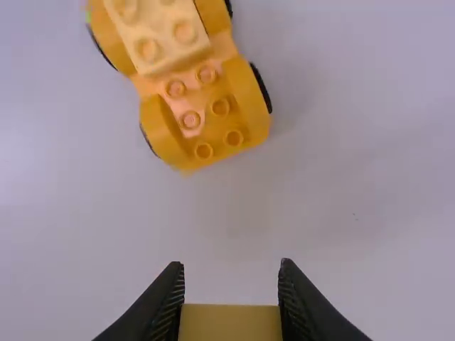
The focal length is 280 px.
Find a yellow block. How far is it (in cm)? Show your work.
Position in the image: (229, 323)
Opposite edges: (180, 322), (280, 322)
Size in pixels = 280 - 180 = 100 px
Actual size ≈ 3.1 cm
Distance = focal length · actual size / size in pixels = 280 · 3.1 / 100 = 8.7 cm
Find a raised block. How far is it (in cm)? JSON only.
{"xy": [158, 32], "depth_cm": 10.2}
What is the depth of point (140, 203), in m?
0.165
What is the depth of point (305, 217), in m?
0.166
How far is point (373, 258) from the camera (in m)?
0.174
